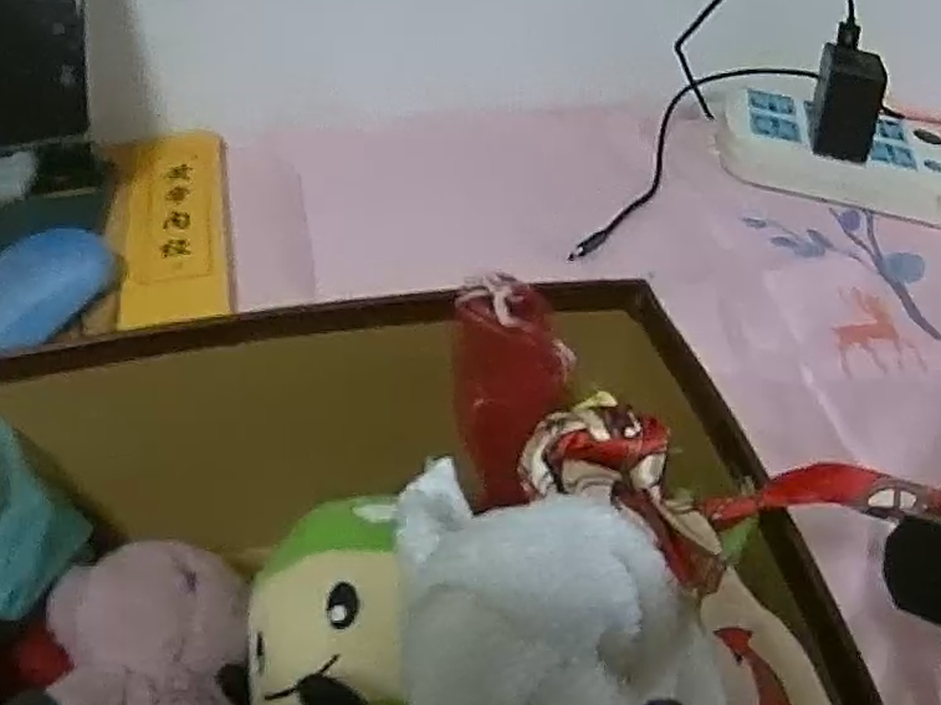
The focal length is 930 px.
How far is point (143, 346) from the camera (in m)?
0.282
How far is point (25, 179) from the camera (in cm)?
51.2
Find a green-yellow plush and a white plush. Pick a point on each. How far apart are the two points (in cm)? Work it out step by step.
Green-yellow plush: at (327, 589), depth ≈ 24.1 cm
White plush: at (548, 618), depth ≈ 18.2 cm
Difference in the image plane ≈ 4.6 cm
Depth difference = 24.1 - 18.2 = 5.9 cm
Straight-line distance = sqrt(difference in the image plane^2 + depth difference^2) = sqrt(4.6^2 + 5.9^2) = 7.5 cm
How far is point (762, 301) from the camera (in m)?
0.453
